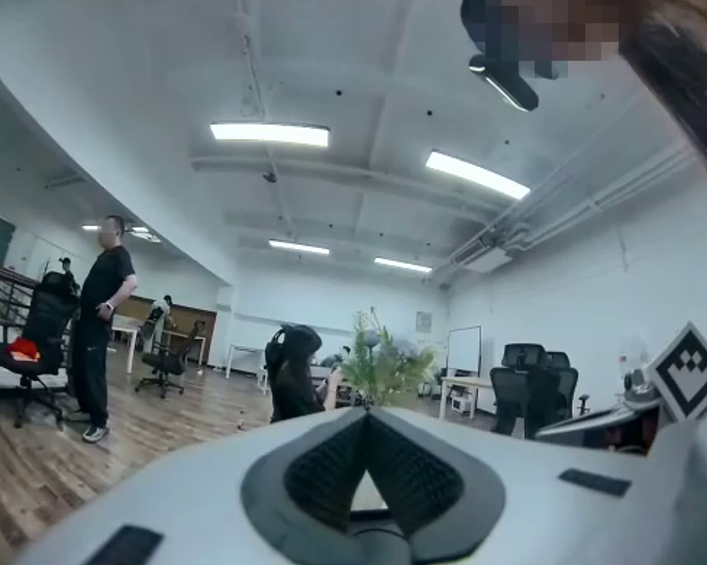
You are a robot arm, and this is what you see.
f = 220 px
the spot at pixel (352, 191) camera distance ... 354 centimetres.
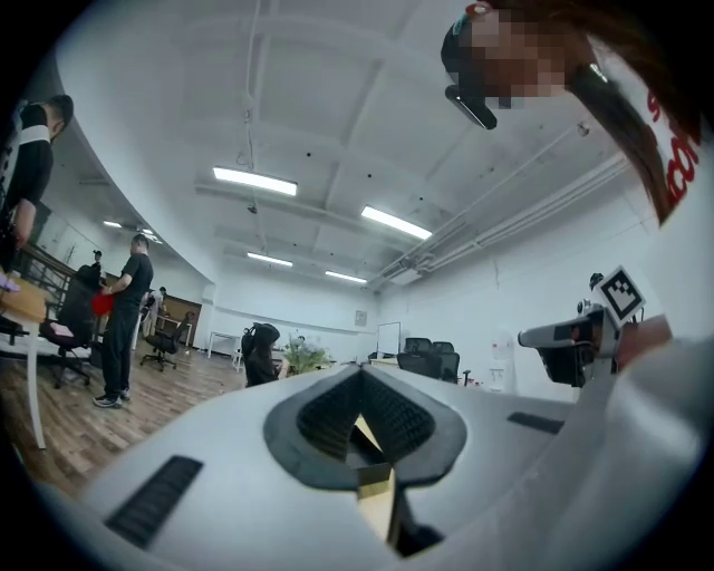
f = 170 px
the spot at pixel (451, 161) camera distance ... 208 centimetres.
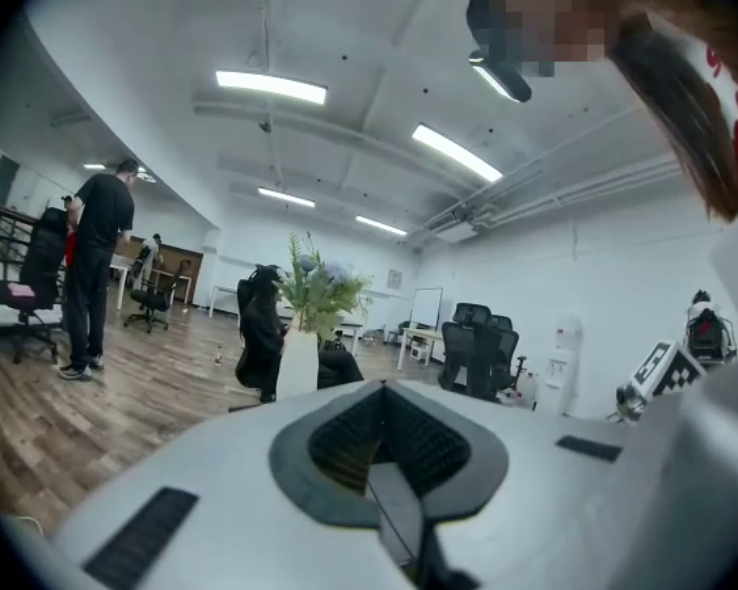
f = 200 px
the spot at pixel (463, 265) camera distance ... 396 centimetres.
